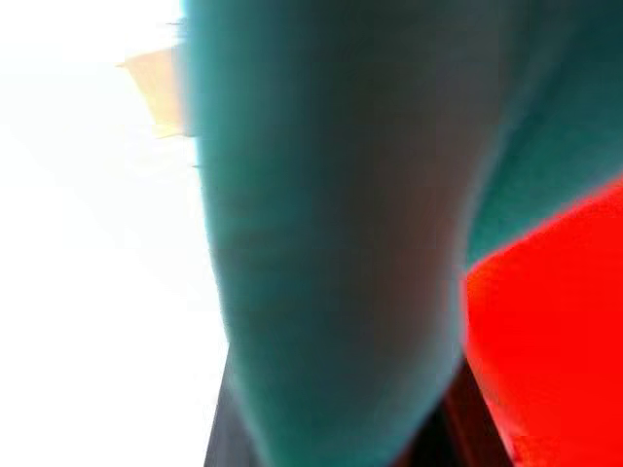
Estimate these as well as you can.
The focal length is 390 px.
Question: Measure the straight-line distance from point (380,190) to point (420,103). Answer in m.
Answer: About 0.020 metres apart.

Question: how about point (420,103), is it farther than 0.04 metres from the camera
(Y/N)
Answer: Y

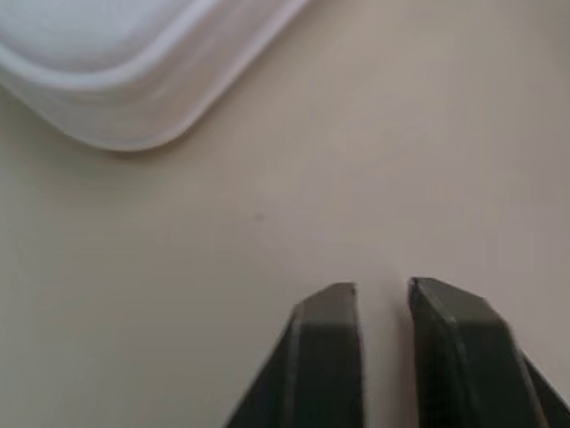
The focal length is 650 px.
Question: Measure the straight-line distance from point (267,146) to point (162,118). Answer in m.
Answer: About 0.020 metres apart.

Question: how about point (286,208), is it farther than 0.09 metres from the camera
(Y/N)
Answer: Y

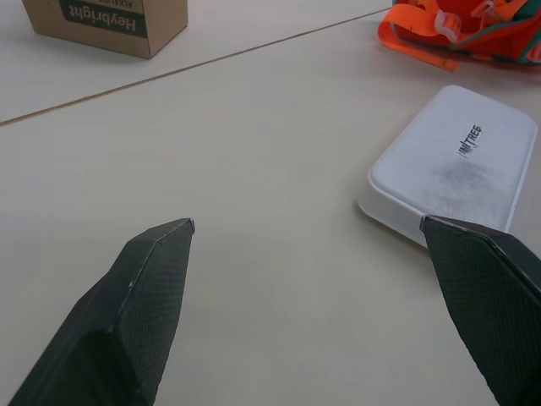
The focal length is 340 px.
Question: Measure the straight-line distance from point (171,325) to point (447,150). Answer in m.
Answer: About 0.191 metres apart.

Question: how about point (137,333), is it farther than 0.08 metres from the camera
(Y/N)
Answer: N

